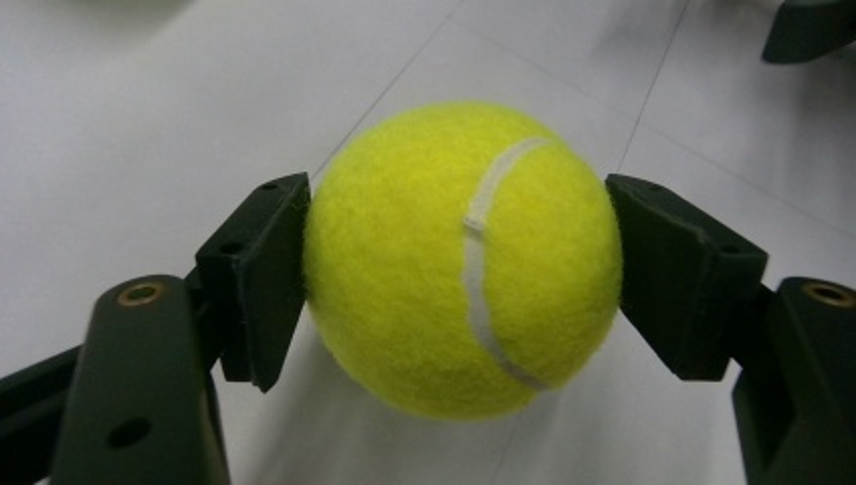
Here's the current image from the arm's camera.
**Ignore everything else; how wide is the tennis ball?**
A gripper closing on the tennis ball needs an opening of about 64 mm.

